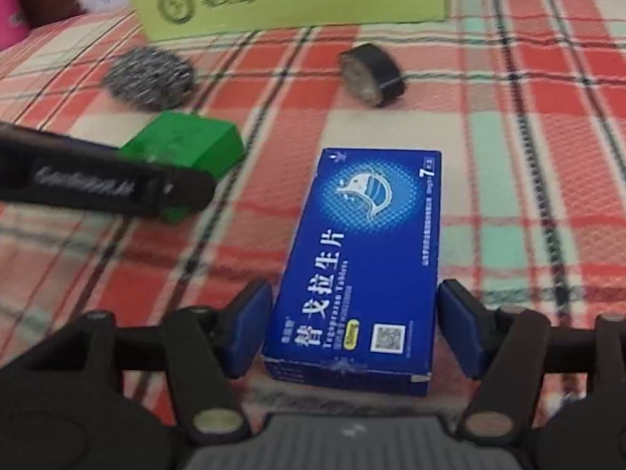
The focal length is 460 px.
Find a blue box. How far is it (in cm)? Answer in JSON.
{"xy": [352, 316], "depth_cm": 12.8}
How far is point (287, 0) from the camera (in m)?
0.356
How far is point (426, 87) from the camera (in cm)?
28.7
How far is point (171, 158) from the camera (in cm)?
22.0
